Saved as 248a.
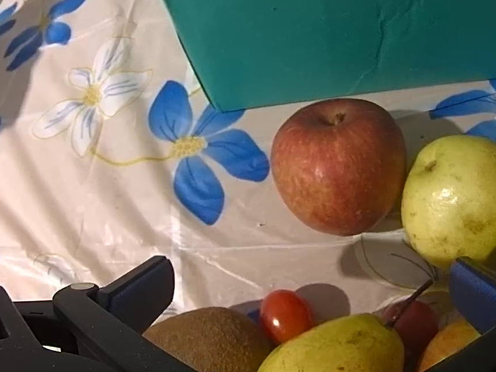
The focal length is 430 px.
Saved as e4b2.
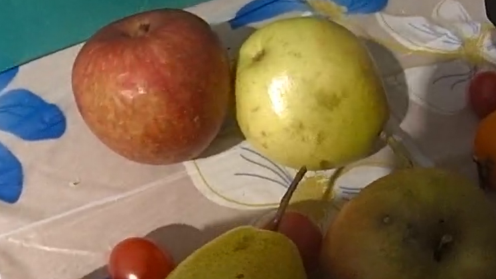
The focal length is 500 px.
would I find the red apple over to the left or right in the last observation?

Left.

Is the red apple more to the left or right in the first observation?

Right.

